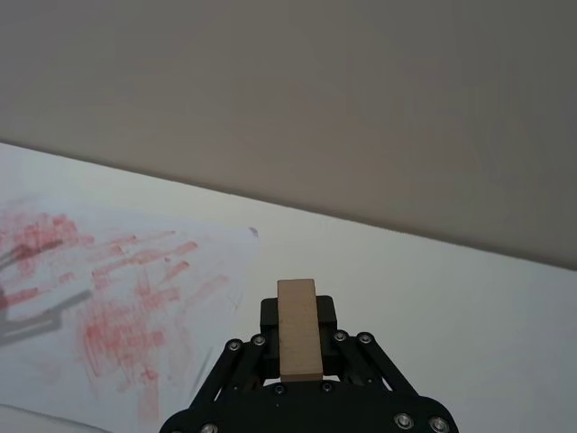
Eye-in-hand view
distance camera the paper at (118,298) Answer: Approximately 301 millimeters
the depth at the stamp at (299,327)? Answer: Approximately 147 millimeters
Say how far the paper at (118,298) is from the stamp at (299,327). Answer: Approximately 216 millimeters
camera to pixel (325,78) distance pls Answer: Approximately 307 millimeters
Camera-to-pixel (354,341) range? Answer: Approximately 141 millimeters
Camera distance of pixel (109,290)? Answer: Approximately 307 millimeters
